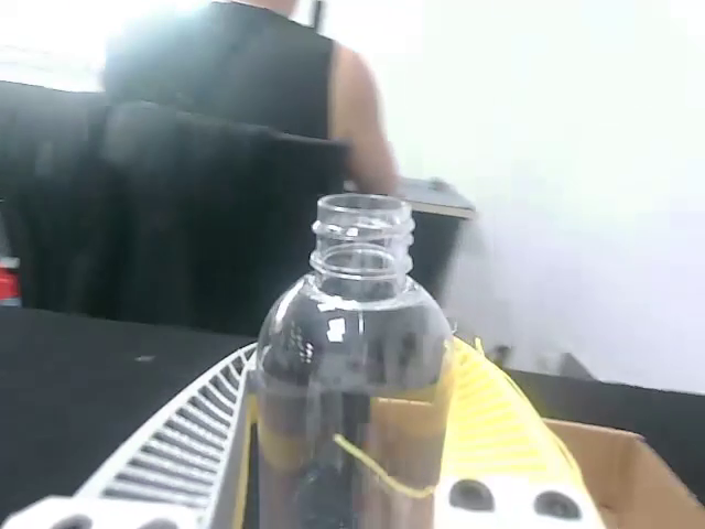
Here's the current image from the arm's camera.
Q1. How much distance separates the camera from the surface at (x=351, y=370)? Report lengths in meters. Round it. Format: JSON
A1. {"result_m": 0.1}

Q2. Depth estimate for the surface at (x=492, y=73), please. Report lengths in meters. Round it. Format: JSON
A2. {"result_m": 1.7}

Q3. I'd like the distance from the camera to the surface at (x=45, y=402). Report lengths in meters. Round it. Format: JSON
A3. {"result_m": 0.3}

